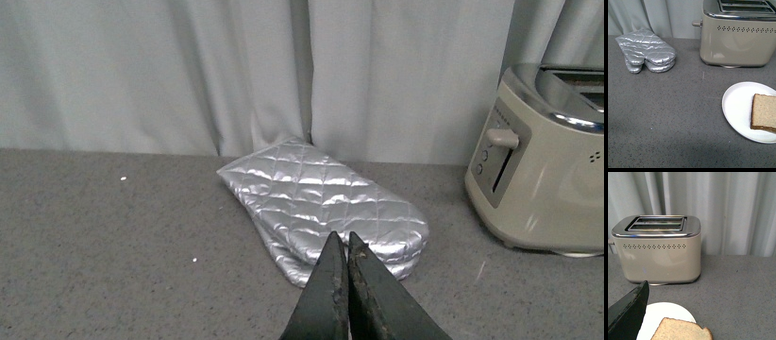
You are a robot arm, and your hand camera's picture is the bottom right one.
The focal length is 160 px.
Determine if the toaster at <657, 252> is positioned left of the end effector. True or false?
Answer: True
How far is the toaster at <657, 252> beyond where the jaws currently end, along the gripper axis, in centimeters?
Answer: Roughly 29.1 cm
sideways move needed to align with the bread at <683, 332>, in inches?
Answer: Left by 1.5 in
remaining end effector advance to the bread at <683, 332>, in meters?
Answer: Roughly 0.128 m
